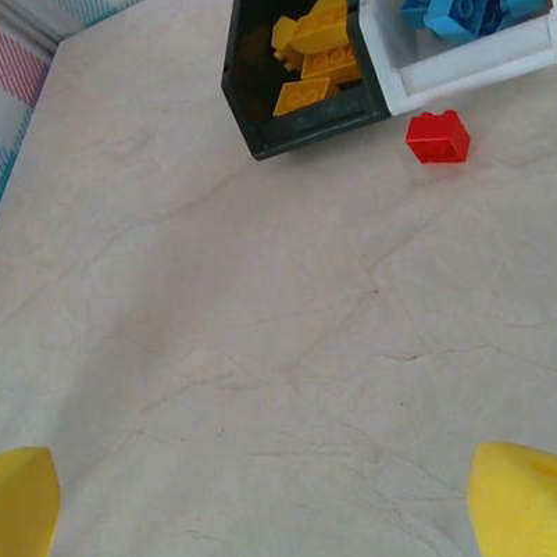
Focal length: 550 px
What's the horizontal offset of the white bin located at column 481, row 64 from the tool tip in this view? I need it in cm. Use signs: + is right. 14.1
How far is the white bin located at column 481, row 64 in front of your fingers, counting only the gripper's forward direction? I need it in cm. 29.5
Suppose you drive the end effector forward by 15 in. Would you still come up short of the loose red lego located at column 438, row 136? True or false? false
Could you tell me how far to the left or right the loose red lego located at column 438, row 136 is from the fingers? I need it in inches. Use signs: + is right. 4.6
